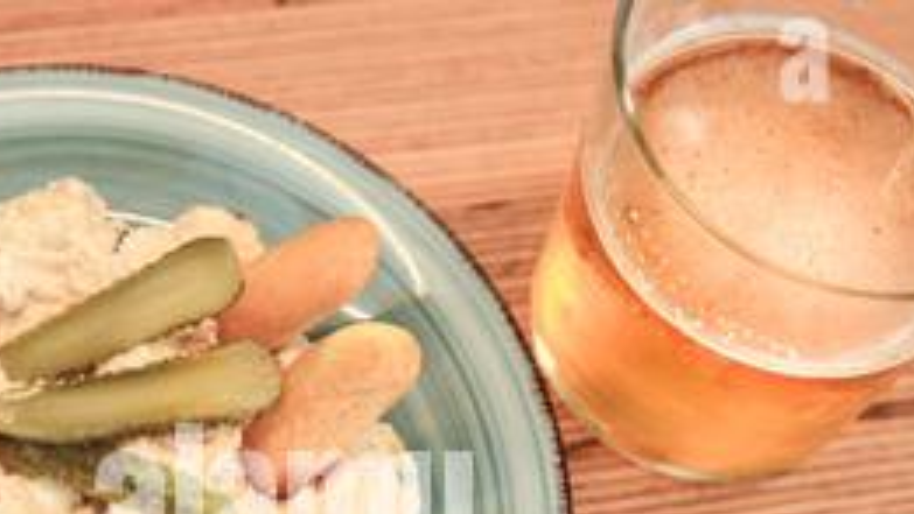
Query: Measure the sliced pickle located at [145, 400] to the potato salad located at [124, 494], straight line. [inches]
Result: 0.7 in
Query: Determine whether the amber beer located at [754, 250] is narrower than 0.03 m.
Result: No
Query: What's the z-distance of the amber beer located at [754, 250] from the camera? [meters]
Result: 0.544 m
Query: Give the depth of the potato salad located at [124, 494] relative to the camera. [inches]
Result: 20.0 in
